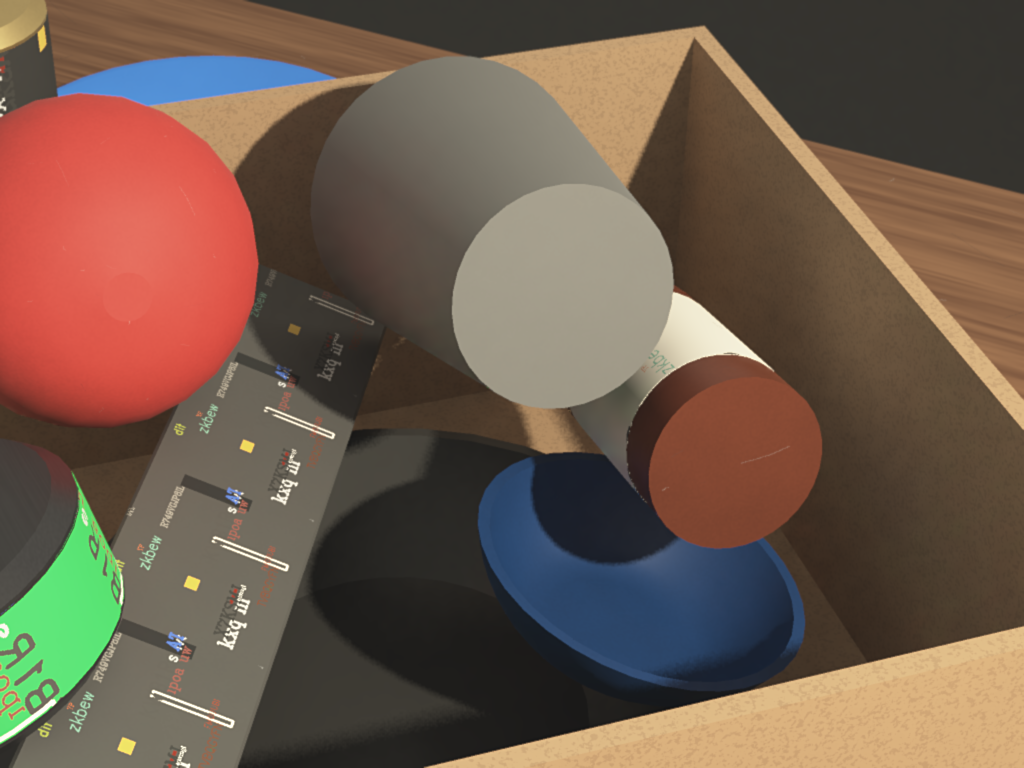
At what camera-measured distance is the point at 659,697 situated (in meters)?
0.491

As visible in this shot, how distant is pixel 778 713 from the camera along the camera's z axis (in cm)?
40.2

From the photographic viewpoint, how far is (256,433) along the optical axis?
524mm

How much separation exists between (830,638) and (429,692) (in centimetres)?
11.6

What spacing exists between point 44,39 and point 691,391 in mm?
226

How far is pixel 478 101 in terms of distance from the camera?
1.715 ft

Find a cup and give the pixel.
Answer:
[490,233]

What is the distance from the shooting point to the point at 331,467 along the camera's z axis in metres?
0.525

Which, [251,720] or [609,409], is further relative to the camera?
[609,409]

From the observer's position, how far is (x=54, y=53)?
846mm

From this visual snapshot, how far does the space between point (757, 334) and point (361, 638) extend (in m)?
0.147

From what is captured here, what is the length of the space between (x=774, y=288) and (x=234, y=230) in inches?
6.65

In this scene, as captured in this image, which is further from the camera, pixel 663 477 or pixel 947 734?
pixel 663 477

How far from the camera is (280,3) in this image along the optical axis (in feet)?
9.598

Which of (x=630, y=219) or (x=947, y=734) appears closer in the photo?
(x=947, y=734)

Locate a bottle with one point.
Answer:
[708,434]

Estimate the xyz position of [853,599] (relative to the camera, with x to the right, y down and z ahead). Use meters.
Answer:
(0.094, 0.059, 0.578)

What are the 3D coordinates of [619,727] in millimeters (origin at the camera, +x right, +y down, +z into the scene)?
(20, 65, 396)

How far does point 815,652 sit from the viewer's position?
22.79 inches
